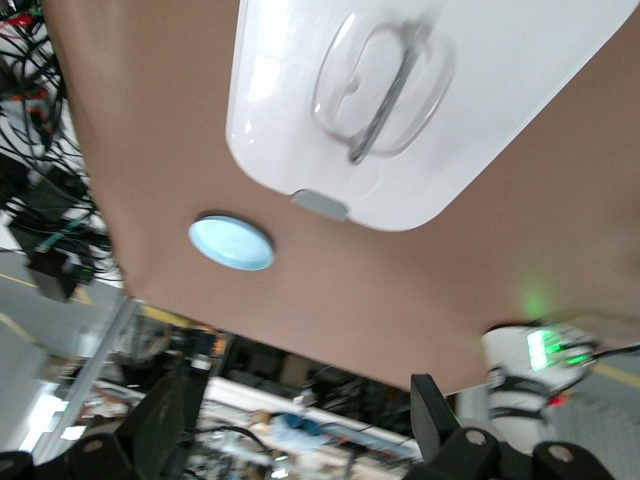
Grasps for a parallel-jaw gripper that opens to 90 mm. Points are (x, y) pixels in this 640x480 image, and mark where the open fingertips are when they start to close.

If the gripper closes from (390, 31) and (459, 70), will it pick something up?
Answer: No

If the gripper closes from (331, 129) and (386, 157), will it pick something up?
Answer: Yes

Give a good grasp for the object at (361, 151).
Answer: [[360, 110], [391, 127]]

